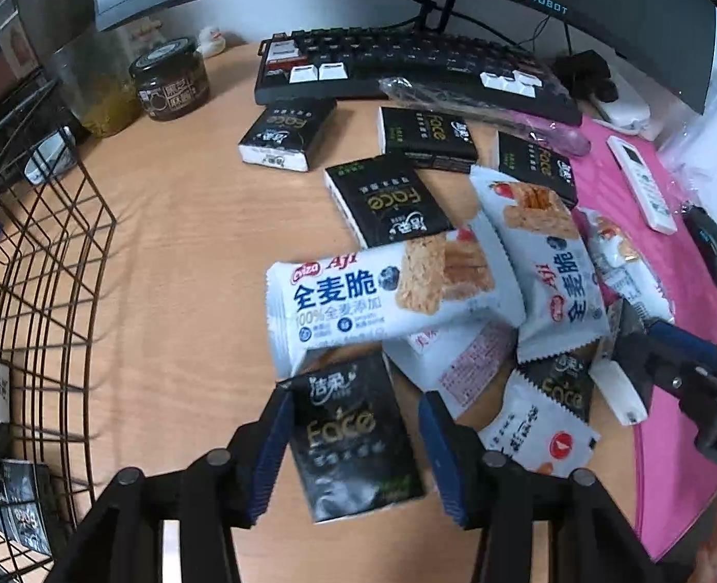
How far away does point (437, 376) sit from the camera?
14.1cm

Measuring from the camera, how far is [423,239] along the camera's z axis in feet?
0.447

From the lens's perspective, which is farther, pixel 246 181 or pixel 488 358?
pixel 246 181

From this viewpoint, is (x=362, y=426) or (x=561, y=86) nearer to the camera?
(x=362, y=426)

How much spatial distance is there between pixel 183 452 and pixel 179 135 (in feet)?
0.772

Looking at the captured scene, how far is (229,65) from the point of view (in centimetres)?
26.3

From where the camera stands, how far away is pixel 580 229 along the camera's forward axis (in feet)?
0.537

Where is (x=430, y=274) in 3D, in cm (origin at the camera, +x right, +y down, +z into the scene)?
(3.0, -0.7, 13.1)

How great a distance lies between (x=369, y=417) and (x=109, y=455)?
0.487ft

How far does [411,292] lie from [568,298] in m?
0.073

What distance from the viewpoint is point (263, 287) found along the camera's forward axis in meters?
0.160

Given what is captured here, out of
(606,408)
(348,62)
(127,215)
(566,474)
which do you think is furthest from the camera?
(348,62)

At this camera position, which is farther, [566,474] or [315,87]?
[315,87]

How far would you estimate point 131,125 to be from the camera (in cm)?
22.2

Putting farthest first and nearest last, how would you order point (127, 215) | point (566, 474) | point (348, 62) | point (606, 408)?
point (348, 62) → point (127, 215) → point (606, 408) → point (566, 474)

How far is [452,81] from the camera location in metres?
0.219

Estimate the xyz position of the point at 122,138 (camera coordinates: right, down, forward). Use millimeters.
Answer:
(-222, -151, 214)

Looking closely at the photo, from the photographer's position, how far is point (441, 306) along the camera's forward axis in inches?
5.02

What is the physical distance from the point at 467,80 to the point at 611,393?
0.259 meters

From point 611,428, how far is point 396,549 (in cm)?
14.6

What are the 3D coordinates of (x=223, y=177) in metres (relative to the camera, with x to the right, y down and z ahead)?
(-0.090, -0.078, 0.190)

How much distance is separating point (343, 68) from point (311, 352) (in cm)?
22.4

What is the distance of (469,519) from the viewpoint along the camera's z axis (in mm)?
59
